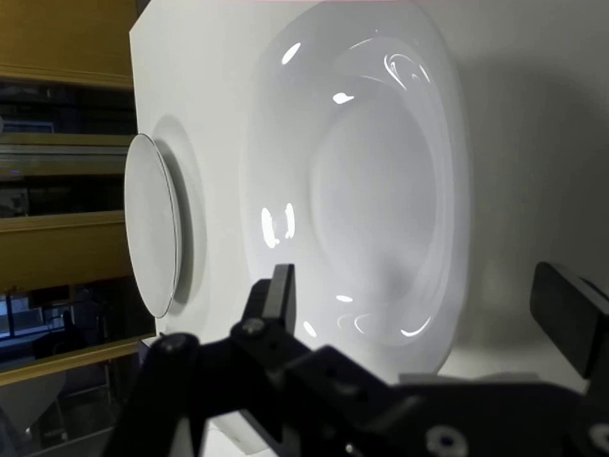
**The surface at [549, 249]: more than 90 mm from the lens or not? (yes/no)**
yes

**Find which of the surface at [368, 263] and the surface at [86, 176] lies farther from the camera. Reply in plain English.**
I think the surface at [86, 176].

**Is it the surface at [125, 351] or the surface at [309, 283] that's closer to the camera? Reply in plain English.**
Should be the surface at [309, 283].

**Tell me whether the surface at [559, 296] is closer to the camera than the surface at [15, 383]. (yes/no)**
yes

